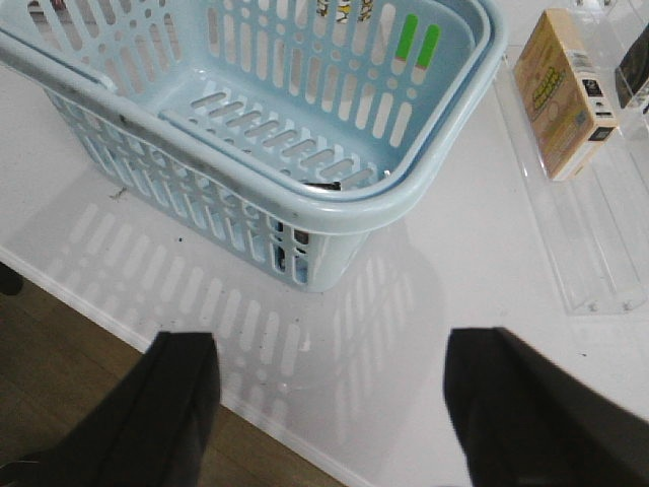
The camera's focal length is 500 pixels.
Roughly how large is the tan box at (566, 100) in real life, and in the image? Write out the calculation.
Real size ~ 15.8 cm
Opposite edges: (539, 19), (587, 162)
Size in pixels = sqrt((587 - 539)**2 + (162 - 19)**2) = 151 px
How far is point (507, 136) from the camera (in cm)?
53.6
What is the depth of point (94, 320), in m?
0.40
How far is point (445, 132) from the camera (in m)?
0.28
